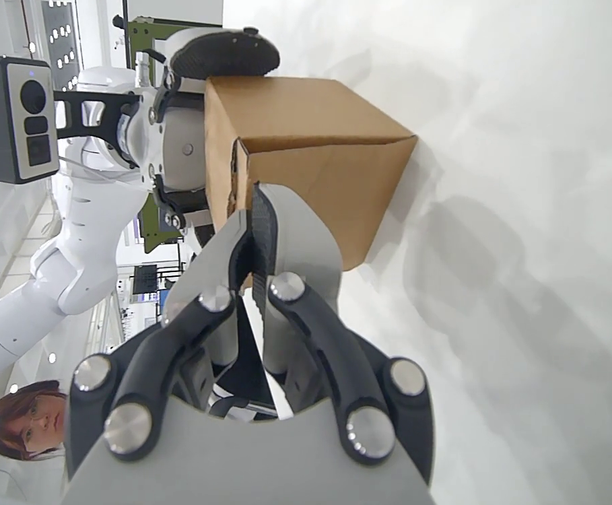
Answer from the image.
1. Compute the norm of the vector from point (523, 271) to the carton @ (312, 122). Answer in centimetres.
8.9
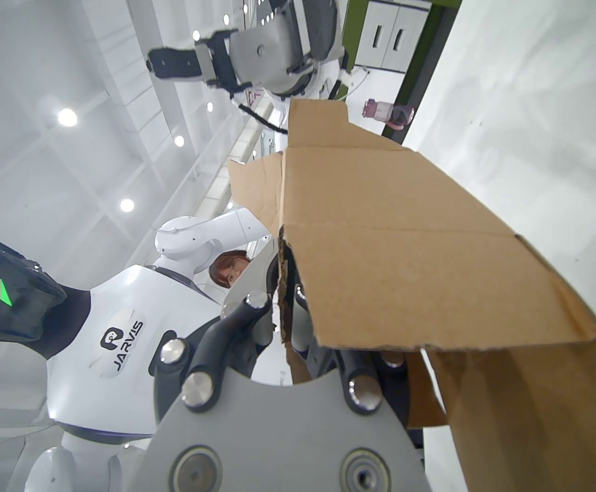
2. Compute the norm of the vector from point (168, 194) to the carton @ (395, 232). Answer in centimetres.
537.1
